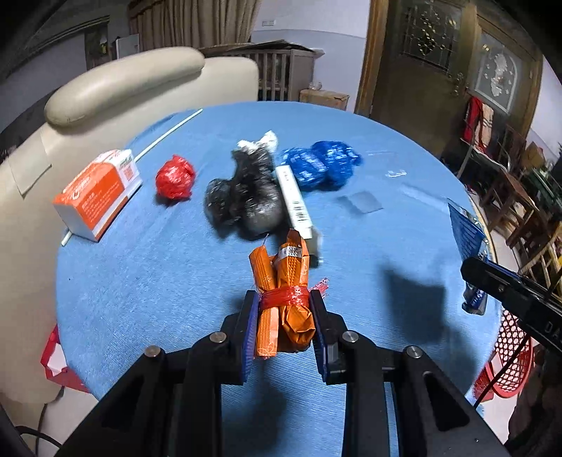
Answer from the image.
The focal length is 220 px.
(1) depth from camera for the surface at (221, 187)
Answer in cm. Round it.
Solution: I'd say 24 centimetres.
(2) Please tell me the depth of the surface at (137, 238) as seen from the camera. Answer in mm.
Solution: Close to 232 millimetres.
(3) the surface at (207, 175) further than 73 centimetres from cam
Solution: No
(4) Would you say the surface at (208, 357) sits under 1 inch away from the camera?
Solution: No
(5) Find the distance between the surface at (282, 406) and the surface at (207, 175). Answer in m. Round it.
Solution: Roughly 0.32 metres in a straight line.
